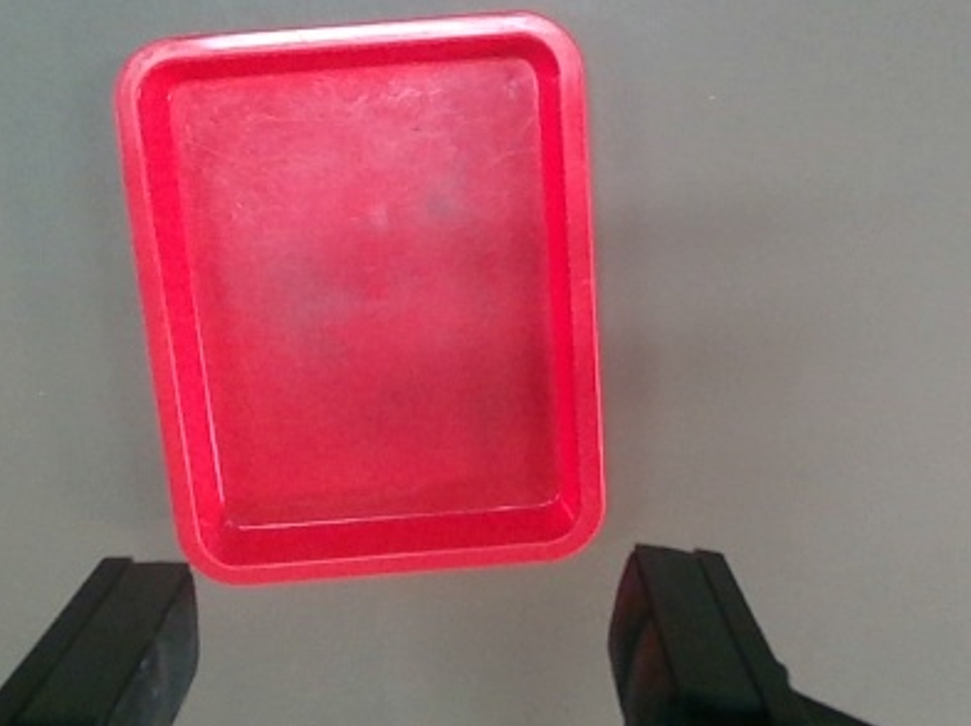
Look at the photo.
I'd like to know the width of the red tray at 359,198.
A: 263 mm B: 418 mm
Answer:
A
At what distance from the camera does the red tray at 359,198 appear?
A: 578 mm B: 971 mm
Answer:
A
